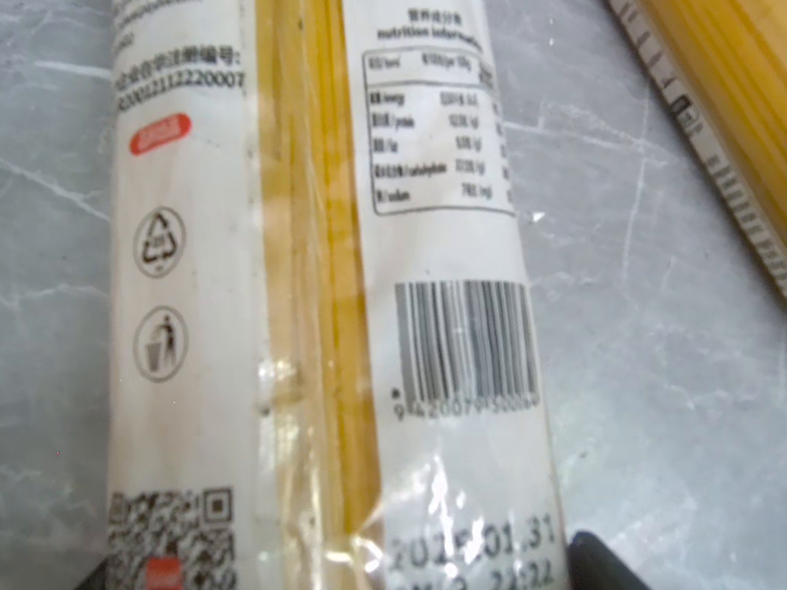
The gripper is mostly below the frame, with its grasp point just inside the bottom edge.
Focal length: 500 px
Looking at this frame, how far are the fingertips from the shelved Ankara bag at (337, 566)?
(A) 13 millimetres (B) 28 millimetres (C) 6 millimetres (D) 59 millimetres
B

